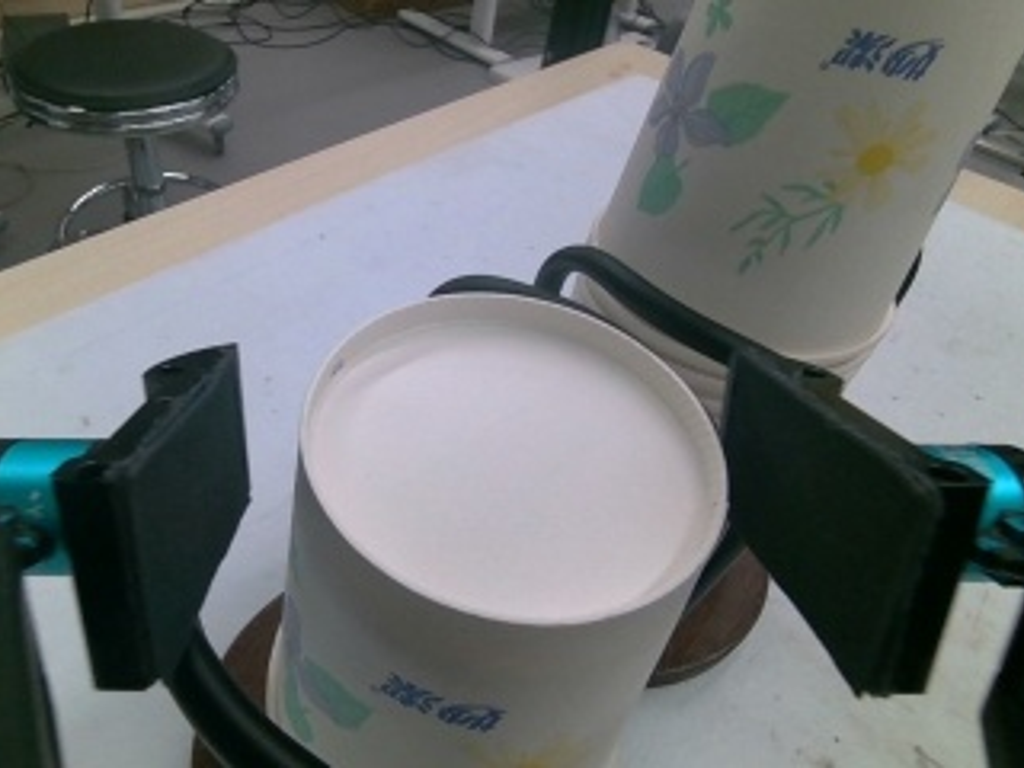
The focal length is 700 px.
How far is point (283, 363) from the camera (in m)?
0.295
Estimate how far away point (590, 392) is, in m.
0.107
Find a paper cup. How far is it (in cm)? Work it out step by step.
Location: (510, 507)
Edges: (297, 514), (700, 567)
Size in pixels = √((700 − 297)² + (567 − 514)²) = 406 px
True size ≈ 5.2 cm
Distance = focal length × true size ÷ size in pixels = 700 × 5.2 ÷ 406 = 9.0 cm
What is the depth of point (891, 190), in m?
0.126
